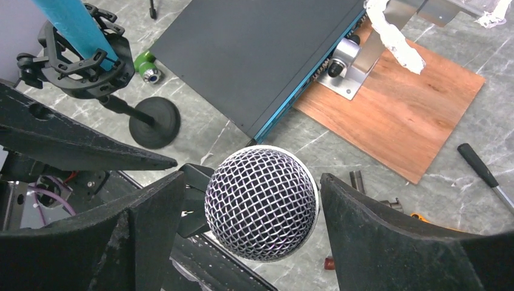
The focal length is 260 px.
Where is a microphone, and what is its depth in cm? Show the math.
Pixel: (261, 193)
Edge pixels: (221, 163), (302, 244)
Apparent size = √((302 - 221)² + (244 - 163)²) = 115 px
Real size ≈ 4.8 cm
Distance from the camera = focal length · real size / apparent size = 260 · 4.8 / 115 = 10.9 cm
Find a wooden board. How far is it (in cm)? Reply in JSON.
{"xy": [397, 121], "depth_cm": 46.2}
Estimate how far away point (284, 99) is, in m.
0.449
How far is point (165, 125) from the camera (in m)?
0.529
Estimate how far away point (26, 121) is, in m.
0.117
